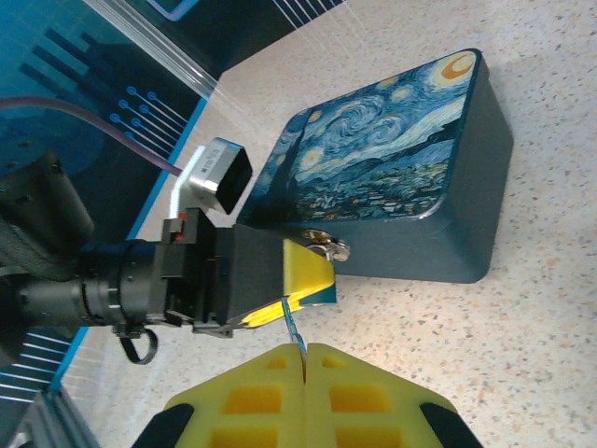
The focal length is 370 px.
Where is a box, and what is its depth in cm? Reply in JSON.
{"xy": [393, 167], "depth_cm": 20.9}
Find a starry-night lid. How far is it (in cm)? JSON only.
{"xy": [366, 154], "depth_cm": 23.3}
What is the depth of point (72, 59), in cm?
71.3
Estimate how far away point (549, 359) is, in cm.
18.7
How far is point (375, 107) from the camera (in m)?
0.253
